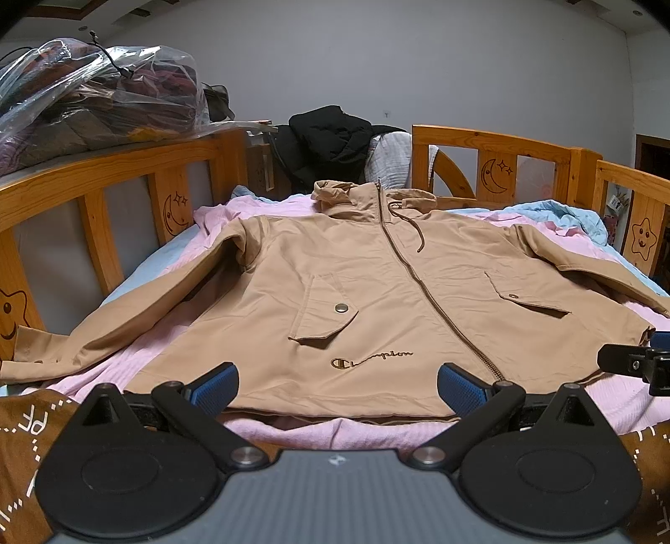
Question: Camera-to-pixel (436, 182) range? (in centimetres)
Answer: around 113.7 centimetres

Question: How far is pixel (230, 260) from me, looking through this camera? (in centimetres)
Answer: around 40.3 centimetres

Question: Can you tell how far pixel (408, 289) is from the camera? (in centimetres)
Answer: around 39.9 centimetres

Question: Say the depth of pixel (263, 94). (in centimetres)
Answer: around 200.9 centimetres

Question: Given pixel (309, 416) and pixel (560, 234), return the one farther from the camera.
Answer: pixel (560, 234)

Question: At what distance from the camera does pixel (324, 177) appear? (in centimetres)
Answer: around 102.8 centimetres

